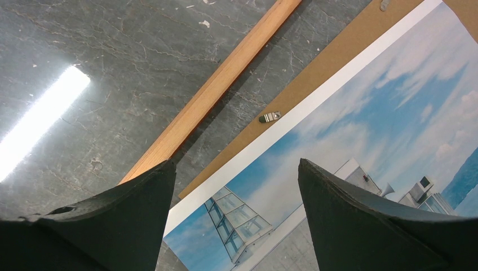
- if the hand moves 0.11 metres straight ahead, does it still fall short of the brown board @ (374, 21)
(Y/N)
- Y.
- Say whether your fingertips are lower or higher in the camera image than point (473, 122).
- Lower.
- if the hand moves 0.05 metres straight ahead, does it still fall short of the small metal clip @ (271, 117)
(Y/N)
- Y.
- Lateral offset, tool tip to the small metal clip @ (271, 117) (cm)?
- 3.3 centimetres to the right.
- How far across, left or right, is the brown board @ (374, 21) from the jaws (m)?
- 0.150 metres to the right.
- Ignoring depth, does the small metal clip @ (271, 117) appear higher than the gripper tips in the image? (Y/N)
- Y.
